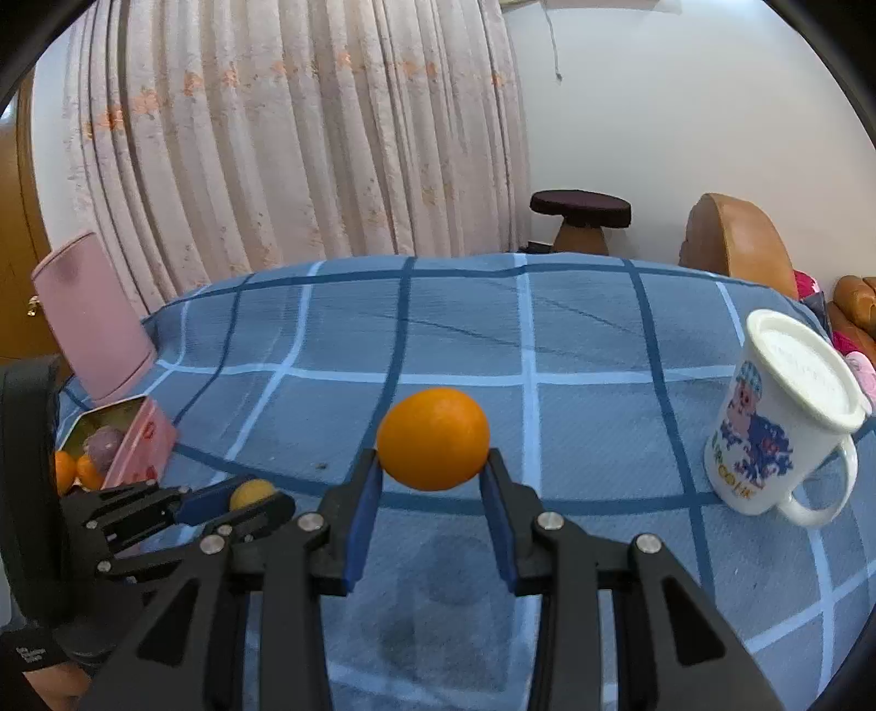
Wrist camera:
Is the small orange fruit at (x=433, y=438) more than 70 mm wide, edge to edge?
1: Yes
2: No
2: No
Give me the depth of the small orange fruit at (x=433, y=438).
1: 25 mm
2: 50 mm
3: 102 mm
4: 12 mm
3: 102 mm
When you look at this picture and think about how far things are from the camera, which would you say is nearer, the dark stool or the pink box at (x=150, y=435)?
1: the dark stool
2: the pink box
2: the pink box
Quick one: depth of the yellowish fruit at (x=253, y=490)?
1: 346 mm
2: 160 mm
2: 160 mm
